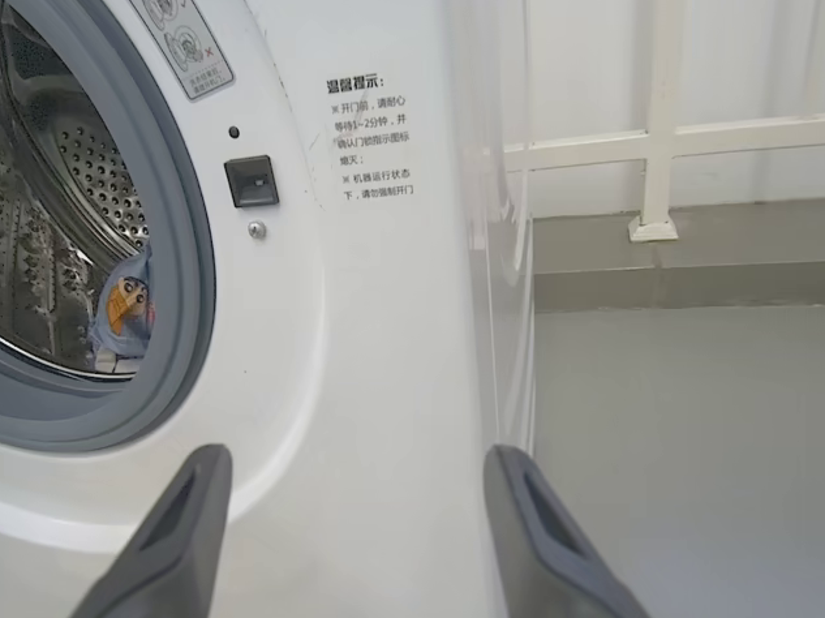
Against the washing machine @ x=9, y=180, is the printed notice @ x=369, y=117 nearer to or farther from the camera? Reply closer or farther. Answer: closer
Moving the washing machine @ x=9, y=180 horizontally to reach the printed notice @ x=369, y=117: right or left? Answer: right
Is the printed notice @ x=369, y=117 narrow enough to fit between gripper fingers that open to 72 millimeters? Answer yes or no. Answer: yes
